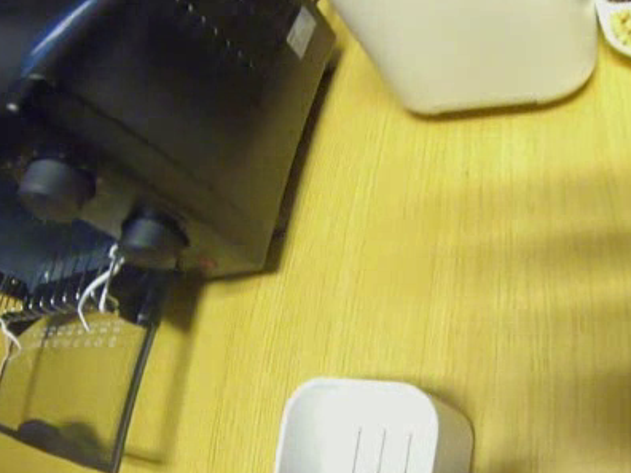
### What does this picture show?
A black toaster oven with its glass door open stands on a yellowish wooden surface, with white objects nearby.

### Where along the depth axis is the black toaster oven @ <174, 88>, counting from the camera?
25.9 centimeters

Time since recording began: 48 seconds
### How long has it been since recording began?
48 seconds

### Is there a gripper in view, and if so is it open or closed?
No gripper can be clearly seen, so it isn't possible to say whether it is open or closed.

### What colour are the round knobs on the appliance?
The knobs are black.

